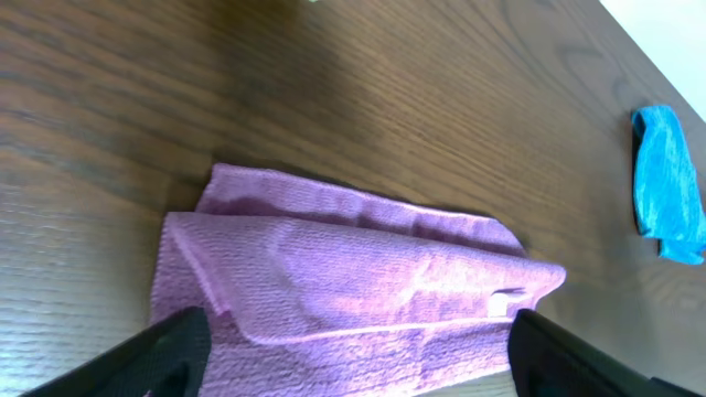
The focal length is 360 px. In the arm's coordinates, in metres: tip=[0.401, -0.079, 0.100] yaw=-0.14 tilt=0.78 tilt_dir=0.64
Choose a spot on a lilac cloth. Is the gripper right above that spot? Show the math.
Lilac cloth: pixel (361, 290)
Going straight down, the gripper lands at: (248, 281)
Error right in the image ≈ 0.066 m
Error up in the image ≈ -0.011 m
Image right, in the arm's axes = (cos(yaw), sin(yaw)) = (cos(-0.14), sin(-0.14)) = (0.990, -0.140)
Image up, in the arm's axes = (-sin(yaw), cos(yaw)) = (0.140, 0.990)
Move = error right · image right + error up · image up = 0.066 · (0.990, -0.140) + (-0.011) · (0.140, 0.990) = (0.064, -0.020) m
Target = tip + move = (0.401, -0.079) + (0.064, -0.020) = (0.465, -0.099) m
Length of the move = √(0.064² + (-0.020)²) = 0.067 m
Lined up (within 0.02 m)? 0.067 ≥ 0.02, so no
